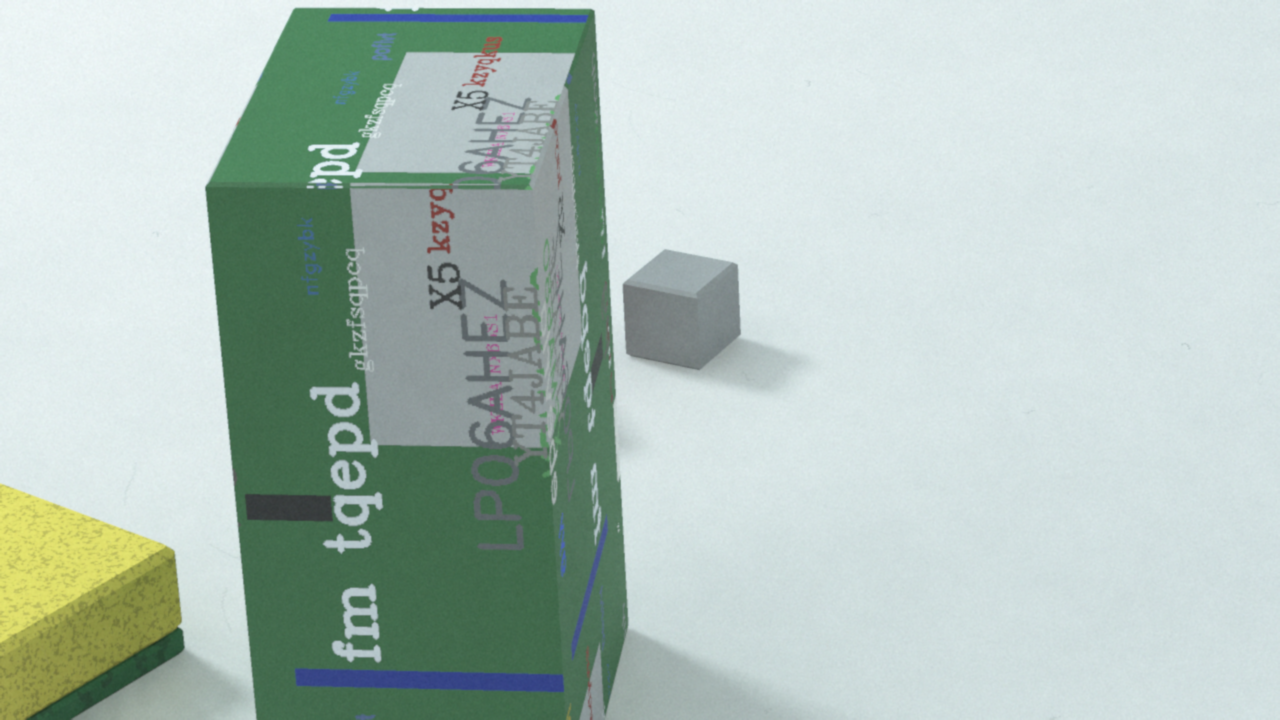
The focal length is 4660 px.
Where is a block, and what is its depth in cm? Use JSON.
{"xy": [681, 309], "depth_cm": 118.7}
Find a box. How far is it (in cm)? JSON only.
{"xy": [423, 368], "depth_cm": 94.7}
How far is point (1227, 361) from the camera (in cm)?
118.4
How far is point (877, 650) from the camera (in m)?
1.062
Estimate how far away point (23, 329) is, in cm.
123.4
